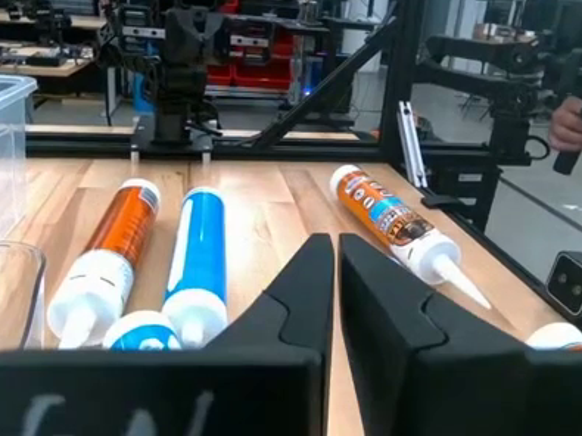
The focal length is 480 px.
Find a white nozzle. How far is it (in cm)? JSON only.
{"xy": [447, 268], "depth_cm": 43.9}
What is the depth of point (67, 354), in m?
0.035
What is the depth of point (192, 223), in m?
0.433
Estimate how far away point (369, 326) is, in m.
0.079
